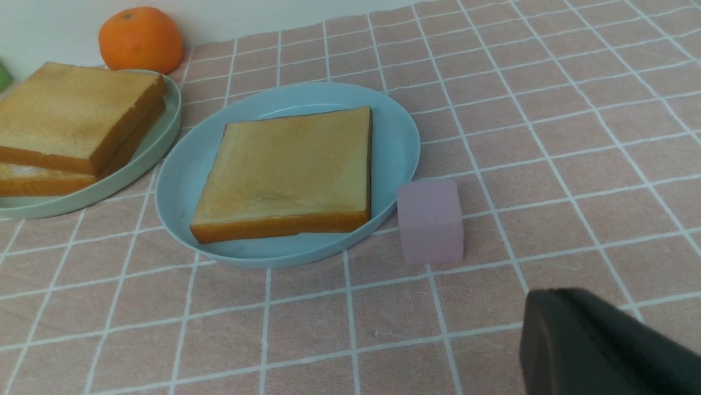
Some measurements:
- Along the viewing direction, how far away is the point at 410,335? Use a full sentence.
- The camera sees the point at 410,335 at a depth of 10.2 in.
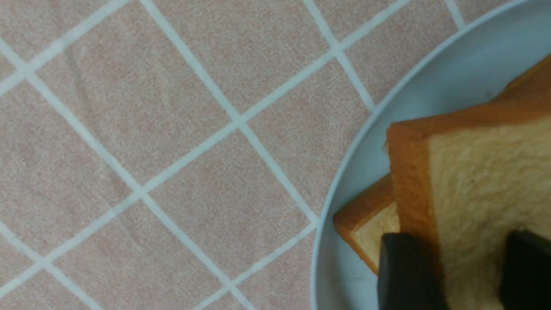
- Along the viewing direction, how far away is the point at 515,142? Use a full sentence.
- The camera sees the point at 515,142 at a depth of 3.7 in.
